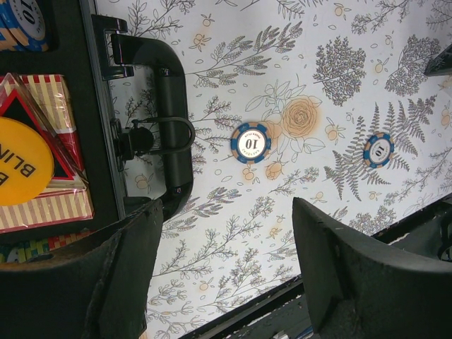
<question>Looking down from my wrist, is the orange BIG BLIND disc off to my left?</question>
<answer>Yes.</answer>
